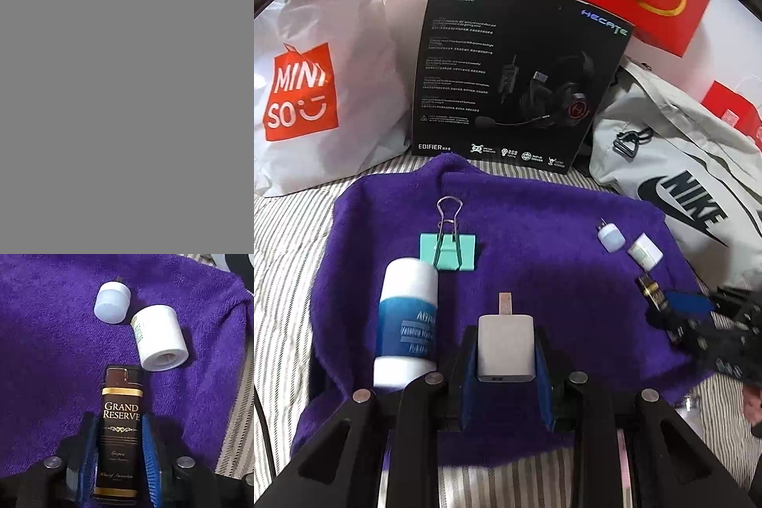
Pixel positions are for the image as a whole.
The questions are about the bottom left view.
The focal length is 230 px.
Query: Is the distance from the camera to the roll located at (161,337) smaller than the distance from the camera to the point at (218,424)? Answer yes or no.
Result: No
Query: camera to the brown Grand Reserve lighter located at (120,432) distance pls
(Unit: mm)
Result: Around 118 millimetres
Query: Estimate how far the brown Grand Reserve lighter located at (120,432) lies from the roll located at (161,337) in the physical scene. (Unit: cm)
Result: Around 5.5 centimetres
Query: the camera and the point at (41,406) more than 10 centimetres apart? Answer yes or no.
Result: Yes
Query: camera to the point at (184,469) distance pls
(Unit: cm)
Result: Around 7.9 centimetres
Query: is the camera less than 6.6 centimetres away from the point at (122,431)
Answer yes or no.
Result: No
